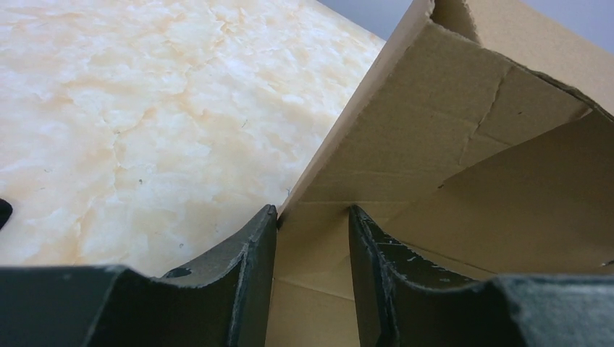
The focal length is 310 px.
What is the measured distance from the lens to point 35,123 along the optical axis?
0.678 ft

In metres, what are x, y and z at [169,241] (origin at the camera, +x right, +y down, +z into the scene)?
(-0.089, 0.042, 0.193)

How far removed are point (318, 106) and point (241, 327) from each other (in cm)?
29.5

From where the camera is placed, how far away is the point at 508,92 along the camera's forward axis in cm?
9.1

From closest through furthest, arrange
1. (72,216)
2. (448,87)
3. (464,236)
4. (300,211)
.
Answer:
(448,87) < (300,211) < (72,216) < (464,236)

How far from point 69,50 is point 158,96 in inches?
3.20

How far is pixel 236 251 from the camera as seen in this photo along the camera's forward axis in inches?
3.54

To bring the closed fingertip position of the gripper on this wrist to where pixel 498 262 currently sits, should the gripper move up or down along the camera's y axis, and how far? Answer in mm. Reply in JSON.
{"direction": "down", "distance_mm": 53}

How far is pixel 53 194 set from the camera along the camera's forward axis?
0.603 ft

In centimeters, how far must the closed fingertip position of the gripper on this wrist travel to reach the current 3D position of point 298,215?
0.6

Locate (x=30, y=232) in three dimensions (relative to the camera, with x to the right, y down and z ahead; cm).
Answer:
(-15.3, 3.2, 16.8)

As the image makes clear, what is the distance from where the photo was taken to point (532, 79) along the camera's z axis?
8.8 cm

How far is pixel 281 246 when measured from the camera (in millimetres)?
174

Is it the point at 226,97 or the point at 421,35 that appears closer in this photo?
the point at 421,35

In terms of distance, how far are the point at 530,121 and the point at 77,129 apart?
261 mm

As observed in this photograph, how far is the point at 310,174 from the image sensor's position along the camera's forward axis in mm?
132

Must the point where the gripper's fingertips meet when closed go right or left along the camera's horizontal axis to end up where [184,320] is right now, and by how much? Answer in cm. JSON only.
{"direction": "left", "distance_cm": 2.0}

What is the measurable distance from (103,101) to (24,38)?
0.09 m

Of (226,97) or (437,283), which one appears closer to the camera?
(437,283)

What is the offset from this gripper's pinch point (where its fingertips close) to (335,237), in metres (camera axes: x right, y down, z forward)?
(0.013, 0.016, 0.026)

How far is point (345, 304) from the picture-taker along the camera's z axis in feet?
0.69

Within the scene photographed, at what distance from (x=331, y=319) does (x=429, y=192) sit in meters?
0.11

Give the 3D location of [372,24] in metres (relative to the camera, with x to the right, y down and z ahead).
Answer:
(0.110, -0.274, 0.569)

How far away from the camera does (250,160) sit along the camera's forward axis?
0.26 metres

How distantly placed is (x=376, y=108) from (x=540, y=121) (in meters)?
0.05

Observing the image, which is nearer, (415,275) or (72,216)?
(415,275)

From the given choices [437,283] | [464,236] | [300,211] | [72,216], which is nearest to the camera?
[437,283]
